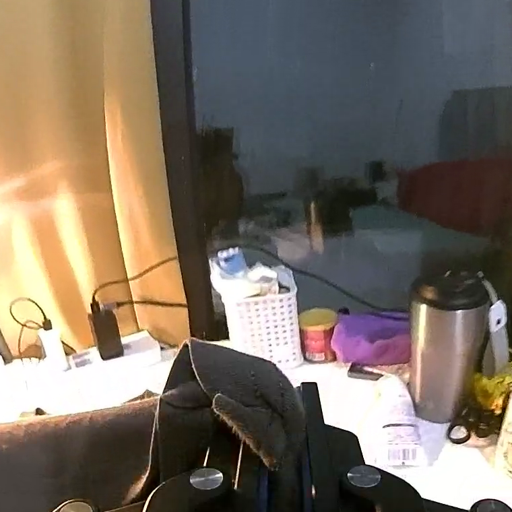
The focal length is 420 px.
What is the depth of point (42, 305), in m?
0.585
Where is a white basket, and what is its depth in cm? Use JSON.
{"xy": [264, 323], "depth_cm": 55.2}
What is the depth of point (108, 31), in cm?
39.5
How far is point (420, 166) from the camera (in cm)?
71.9
